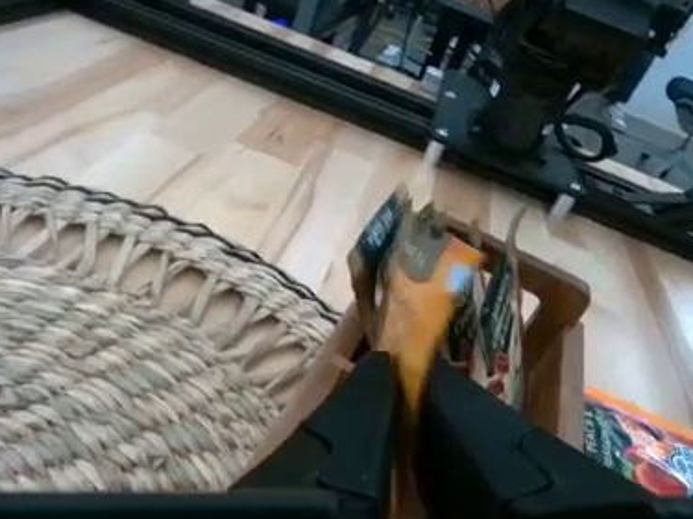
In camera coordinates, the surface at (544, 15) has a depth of 15.7 inches.
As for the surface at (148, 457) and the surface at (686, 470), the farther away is the surface at (686, 470).
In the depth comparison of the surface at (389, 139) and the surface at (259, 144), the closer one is the surface at (259, 144).
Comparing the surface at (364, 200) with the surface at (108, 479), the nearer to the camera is the surface at (108, 479).
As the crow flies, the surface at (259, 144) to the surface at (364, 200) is 3.1 inches.
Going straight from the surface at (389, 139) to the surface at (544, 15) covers 5.4 inches.
